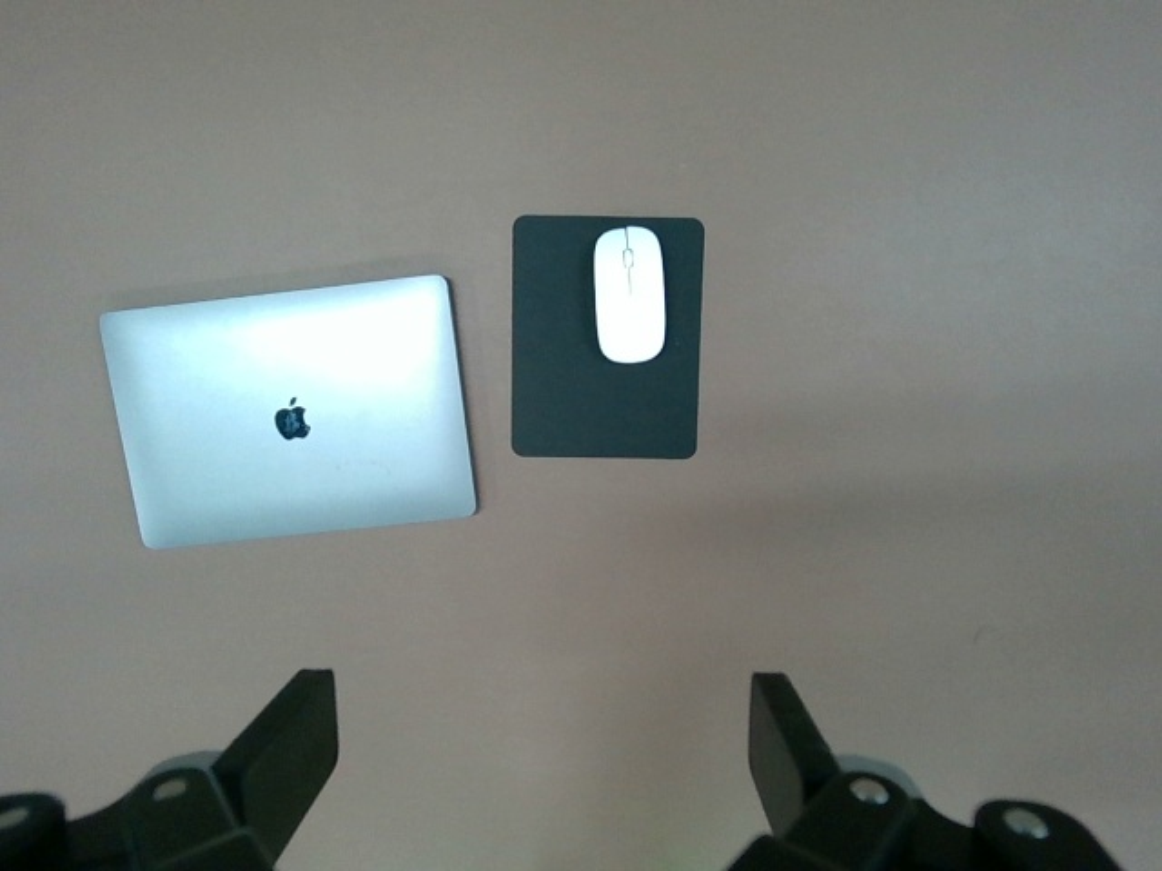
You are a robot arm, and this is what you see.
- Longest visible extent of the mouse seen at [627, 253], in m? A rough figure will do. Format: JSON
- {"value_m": 0.11}
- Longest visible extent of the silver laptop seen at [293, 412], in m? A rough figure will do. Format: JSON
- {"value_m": 0.31}
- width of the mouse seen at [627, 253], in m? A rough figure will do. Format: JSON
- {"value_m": 0.06}
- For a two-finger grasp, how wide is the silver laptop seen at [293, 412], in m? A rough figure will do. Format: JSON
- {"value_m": 0.21}
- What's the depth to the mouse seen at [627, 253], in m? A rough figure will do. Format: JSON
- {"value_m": 0.59}
